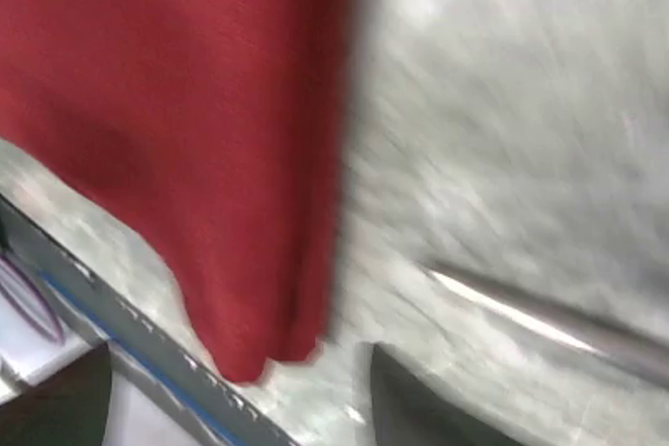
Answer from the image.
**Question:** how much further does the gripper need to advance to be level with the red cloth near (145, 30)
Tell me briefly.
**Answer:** 104 millimeters forward.

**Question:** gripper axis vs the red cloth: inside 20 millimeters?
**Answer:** Nope.

